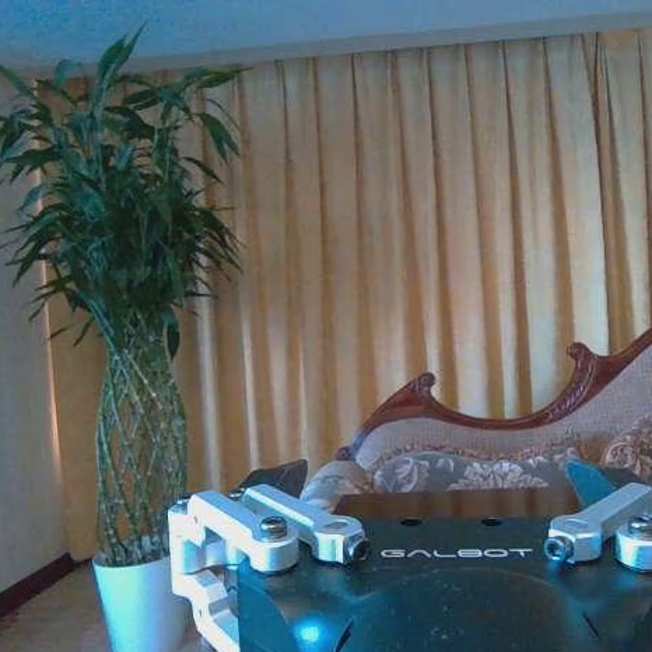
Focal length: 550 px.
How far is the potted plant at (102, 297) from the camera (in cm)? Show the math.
Actual span ≈ 189.4 cm
Endpoints: (98, 62), (108, 629)
Apparent span = √((108 - 98)² + (629 - 62)²) = 567 px
Depth = focal length · actual span / apparent span = 550 · 189.4 / 567 = 183.7 cm
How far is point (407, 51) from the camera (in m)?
2.52
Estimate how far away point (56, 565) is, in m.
2.52
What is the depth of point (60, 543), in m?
2.59
